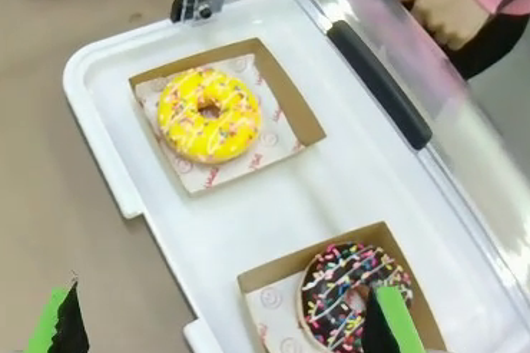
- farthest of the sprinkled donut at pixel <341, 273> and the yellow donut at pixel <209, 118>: yellow donut
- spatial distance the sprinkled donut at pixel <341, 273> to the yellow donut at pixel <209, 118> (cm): 19.2
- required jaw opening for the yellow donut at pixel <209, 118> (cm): 9.1
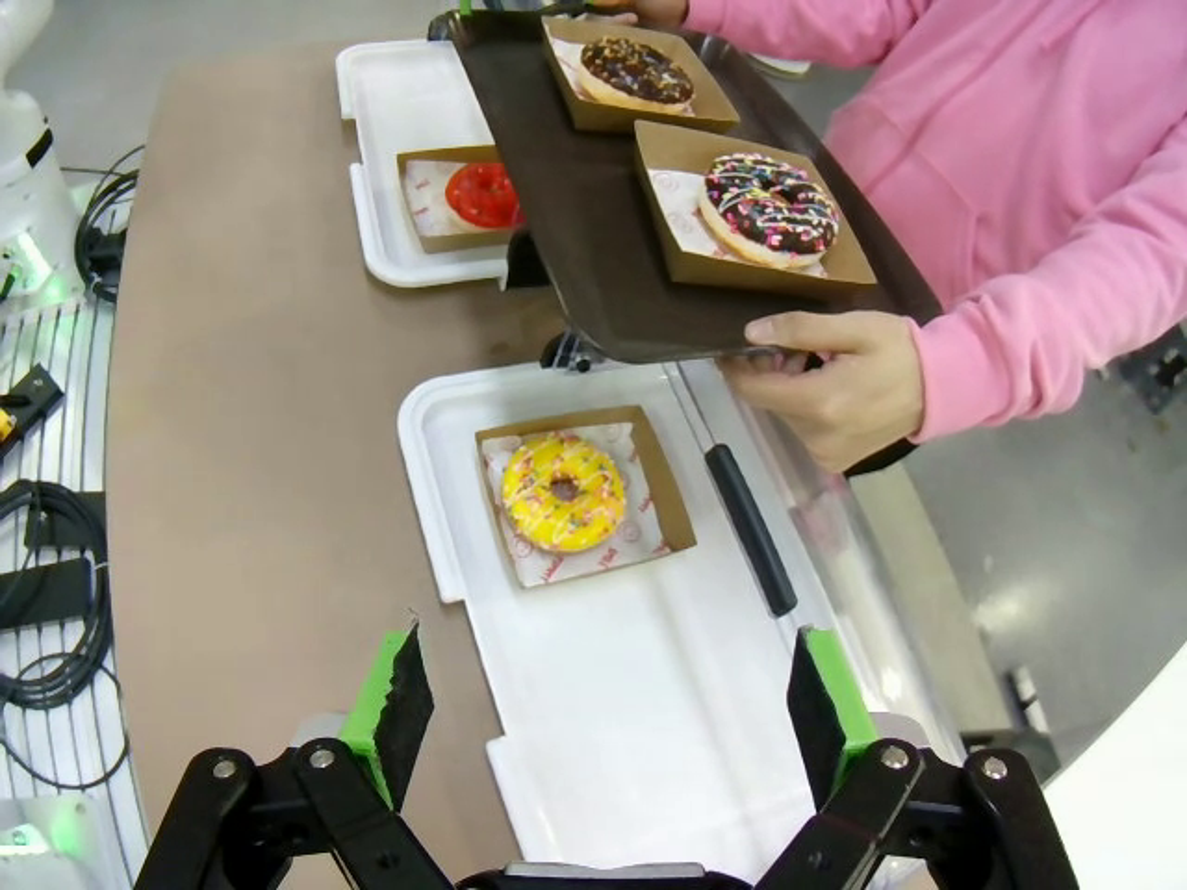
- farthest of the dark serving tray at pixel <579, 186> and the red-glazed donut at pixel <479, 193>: red-glazed donut
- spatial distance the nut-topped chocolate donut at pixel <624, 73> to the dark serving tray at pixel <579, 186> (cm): 11.7
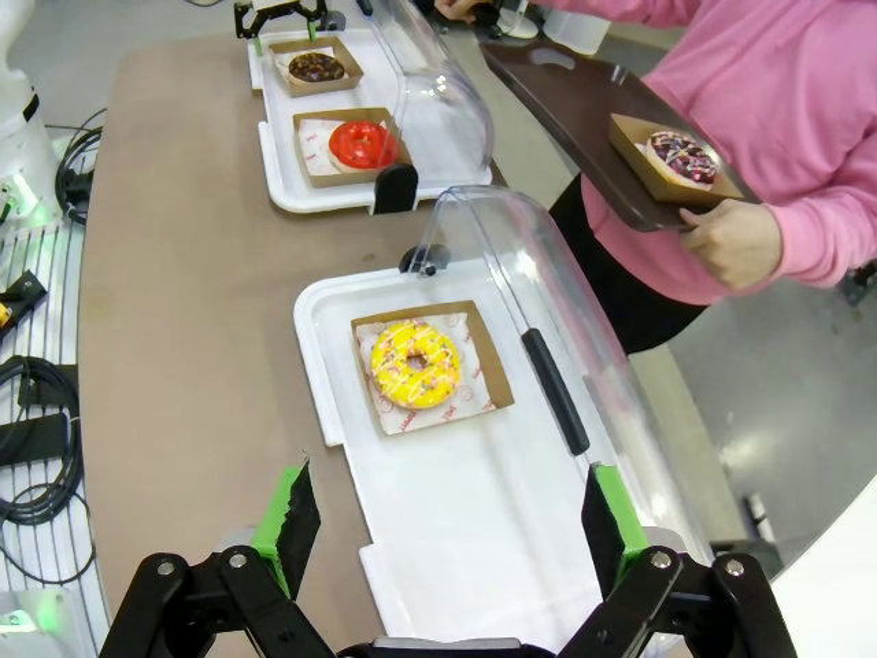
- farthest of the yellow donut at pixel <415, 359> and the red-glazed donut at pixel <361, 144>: red-glazed donut
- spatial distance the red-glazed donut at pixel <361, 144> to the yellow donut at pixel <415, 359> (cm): 32.3
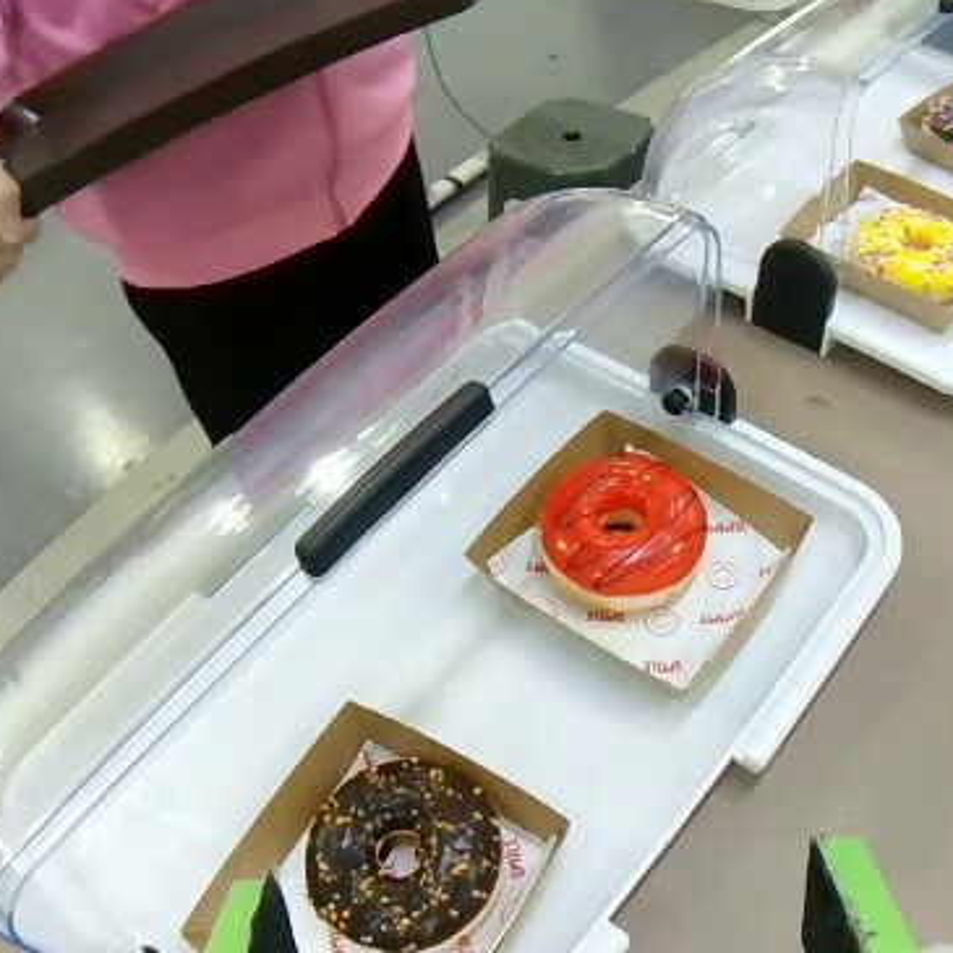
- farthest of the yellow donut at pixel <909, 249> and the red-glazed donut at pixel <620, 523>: yellow donut
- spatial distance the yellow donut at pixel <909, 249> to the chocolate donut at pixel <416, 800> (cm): 50.1
